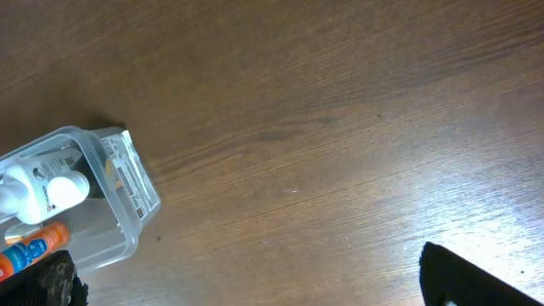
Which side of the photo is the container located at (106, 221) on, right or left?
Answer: left
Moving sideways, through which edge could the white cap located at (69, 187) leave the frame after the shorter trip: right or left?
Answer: left
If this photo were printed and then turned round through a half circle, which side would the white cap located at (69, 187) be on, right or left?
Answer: right
